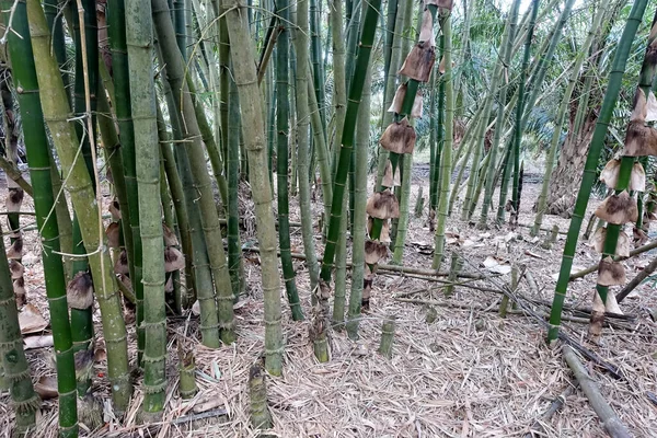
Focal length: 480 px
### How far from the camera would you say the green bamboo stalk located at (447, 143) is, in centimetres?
The camera is 353.8 cm from the green bamboo stalk located at (447, 143).

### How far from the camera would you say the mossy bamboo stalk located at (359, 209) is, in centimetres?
The camera is 256.9 cm from the mossy bamboo stalk located at (359, 209).

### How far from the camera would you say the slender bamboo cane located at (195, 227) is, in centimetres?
The camera is 232.1 cm from the slender bamboo cane located at (195, 227).

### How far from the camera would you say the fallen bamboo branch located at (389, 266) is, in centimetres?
The camera is 352.4 cm from the fallen bamboo branch located at (389, 266).

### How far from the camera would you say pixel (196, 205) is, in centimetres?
The camera is 230.3 cm from pixel (196, 205).

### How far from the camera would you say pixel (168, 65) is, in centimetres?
The camera is 209.8 cm from pixel (168, 65).

